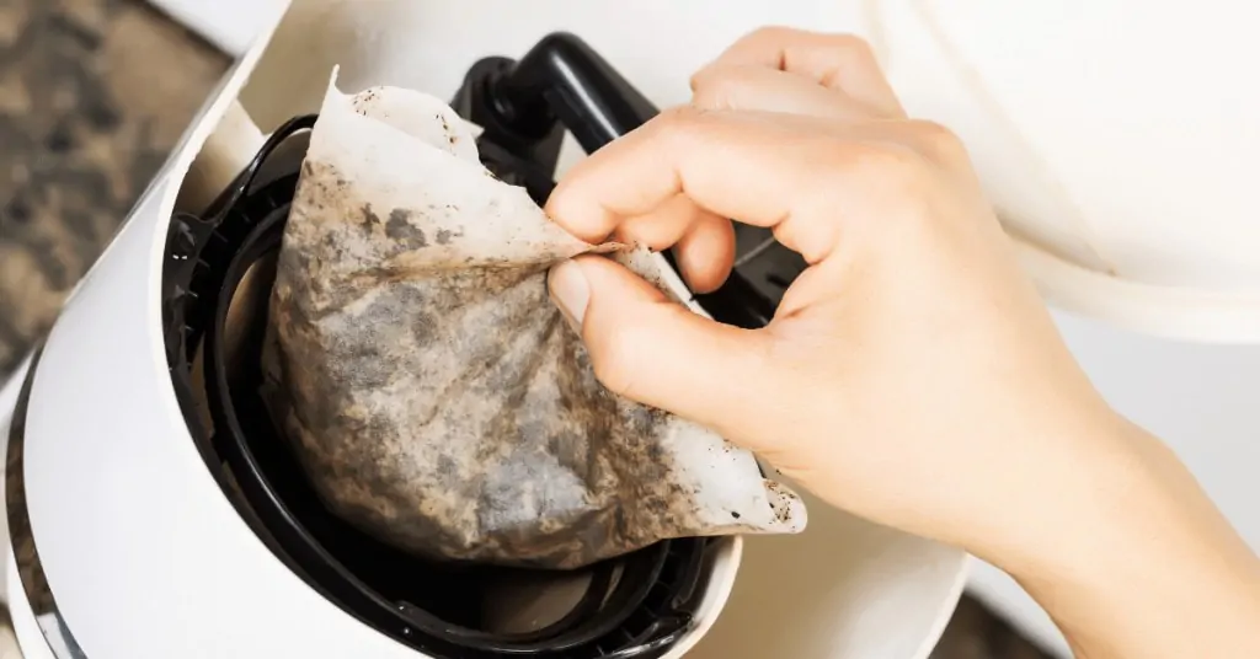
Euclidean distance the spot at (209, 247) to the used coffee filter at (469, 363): 7.2 cm
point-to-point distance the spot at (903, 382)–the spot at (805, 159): 5.9 cm
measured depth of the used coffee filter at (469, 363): 39.6 cm
